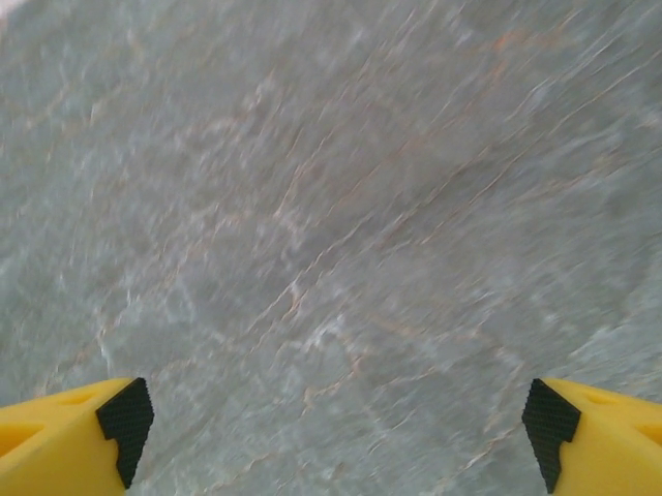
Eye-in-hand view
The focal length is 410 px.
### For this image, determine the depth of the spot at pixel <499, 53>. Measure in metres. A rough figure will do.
0.22

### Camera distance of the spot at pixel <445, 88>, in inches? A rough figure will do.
9

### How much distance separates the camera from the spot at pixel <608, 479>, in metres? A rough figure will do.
0.07

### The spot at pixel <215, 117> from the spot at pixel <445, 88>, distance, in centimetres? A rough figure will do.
15

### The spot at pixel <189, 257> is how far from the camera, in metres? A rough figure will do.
0.25

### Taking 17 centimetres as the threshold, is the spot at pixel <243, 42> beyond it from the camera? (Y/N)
Y

